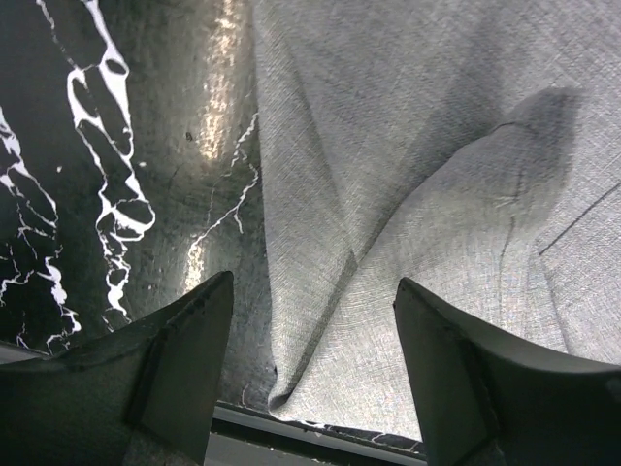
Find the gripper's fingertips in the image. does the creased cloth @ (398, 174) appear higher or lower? higher
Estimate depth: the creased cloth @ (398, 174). 138 mm
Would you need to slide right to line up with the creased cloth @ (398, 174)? yes
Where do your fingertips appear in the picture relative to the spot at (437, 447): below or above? above
